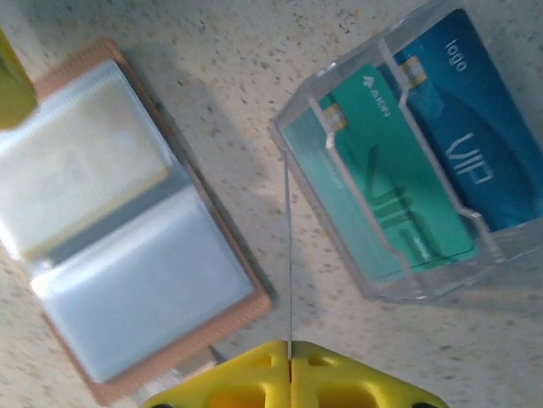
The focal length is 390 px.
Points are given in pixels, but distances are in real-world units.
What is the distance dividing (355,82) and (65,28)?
0.152 m

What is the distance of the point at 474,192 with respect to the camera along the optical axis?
15.8 centimetres

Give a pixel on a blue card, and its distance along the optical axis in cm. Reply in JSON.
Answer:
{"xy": [482, 135], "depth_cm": 14.9}

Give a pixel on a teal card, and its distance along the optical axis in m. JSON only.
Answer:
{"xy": [388, 174], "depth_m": 0.163}

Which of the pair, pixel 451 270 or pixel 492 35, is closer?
pixel 451 270

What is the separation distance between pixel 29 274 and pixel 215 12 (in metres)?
0.163

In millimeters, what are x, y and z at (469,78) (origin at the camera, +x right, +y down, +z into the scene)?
(76, -48, 146)

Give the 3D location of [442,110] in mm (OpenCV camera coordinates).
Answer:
(70, -38, 156)

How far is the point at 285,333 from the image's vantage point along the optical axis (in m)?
0.200

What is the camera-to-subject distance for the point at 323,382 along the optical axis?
0.068 m

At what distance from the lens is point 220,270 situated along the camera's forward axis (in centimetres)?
19.2

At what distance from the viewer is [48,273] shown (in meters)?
0.193

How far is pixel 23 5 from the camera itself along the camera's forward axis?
0.204m

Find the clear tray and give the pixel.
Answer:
(521, 236)

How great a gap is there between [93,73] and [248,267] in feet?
0.402

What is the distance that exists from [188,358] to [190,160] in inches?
4.02

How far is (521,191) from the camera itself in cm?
14.7

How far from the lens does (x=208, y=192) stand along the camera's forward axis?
0.202 metres
